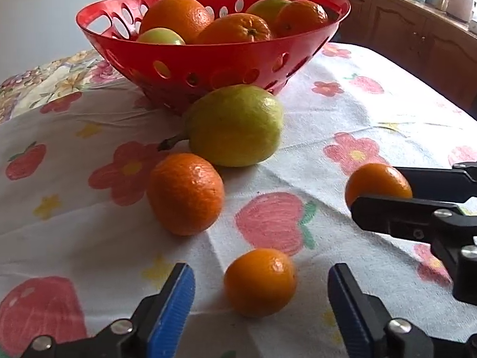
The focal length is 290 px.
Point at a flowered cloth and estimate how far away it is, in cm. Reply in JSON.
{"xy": [36, 234], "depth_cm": 15.6}
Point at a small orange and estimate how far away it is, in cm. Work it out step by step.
Position in the image: (259, 281)
Opposite edges: (228, 299), (293, 266)
Apparent span = √((293 - 228)² + (299 - 266)²) = 73 px
True span ≈ 3.4 cm
Depth = focal length × true span / apparent span = 290 × 3.4 / 73 = 13.5 cm
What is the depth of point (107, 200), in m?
0.181
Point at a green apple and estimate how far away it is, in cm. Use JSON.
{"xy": [157, 36], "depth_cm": 19.2}
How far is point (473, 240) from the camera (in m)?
0.083
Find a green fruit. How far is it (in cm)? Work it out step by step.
Position in the image: (233, 127)
Opposite edges: (186, 112), (280, 138)
Apparent span = √((280 - 186)² + (138 - 112)²) = 98 px
True span ≈ 6.3 cm
Depth = focal length × true span / apparent span = 290 × 6.3 / 98 = 18.6 cm
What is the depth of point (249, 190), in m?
0.196
